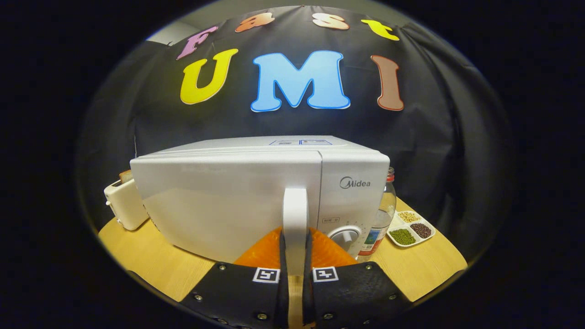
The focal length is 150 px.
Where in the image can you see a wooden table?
[151, 262]

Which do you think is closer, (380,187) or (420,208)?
(380,187)

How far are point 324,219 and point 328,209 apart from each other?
0.042ft

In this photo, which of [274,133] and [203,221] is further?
[274,133]

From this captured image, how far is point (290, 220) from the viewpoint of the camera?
10.6 centimetres

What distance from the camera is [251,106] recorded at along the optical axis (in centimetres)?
46.3

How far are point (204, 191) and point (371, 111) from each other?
52.8 cm

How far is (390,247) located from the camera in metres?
0.228

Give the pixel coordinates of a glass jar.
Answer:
[381, 215]

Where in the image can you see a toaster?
(124, 204)

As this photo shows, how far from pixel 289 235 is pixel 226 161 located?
8.6 centimetres

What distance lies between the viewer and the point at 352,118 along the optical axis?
0.445 meters

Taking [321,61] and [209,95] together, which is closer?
[321,61]

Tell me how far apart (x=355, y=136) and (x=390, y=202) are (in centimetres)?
35.0

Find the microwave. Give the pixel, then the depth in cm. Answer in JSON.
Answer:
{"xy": [260, 191], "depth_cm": 12.2}

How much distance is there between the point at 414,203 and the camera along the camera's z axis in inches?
19.07

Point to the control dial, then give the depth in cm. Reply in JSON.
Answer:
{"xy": [345, 236], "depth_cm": 13.5}

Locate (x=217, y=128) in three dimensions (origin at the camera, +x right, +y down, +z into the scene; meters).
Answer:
(-0.302, -0.184, 0.490)

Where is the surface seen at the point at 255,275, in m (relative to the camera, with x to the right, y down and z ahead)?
(-0.023, 0.066, 0.060)

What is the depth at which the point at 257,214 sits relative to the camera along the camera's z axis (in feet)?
0.431

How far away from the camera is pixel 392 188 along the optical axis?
16.9 centimetres

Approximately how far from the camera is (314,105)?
0.443 m
